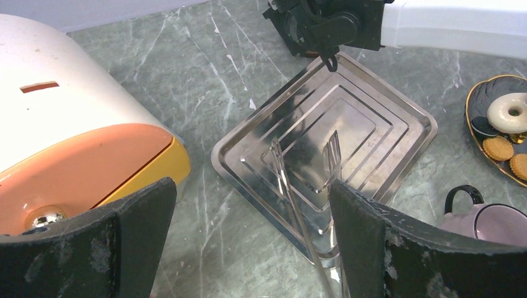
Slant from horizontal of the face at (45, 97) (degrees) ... 25
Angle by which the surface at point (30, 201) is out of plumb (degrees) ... 6
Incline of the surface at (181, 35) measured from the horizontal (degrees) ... 0
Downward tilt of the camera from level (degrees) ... 65
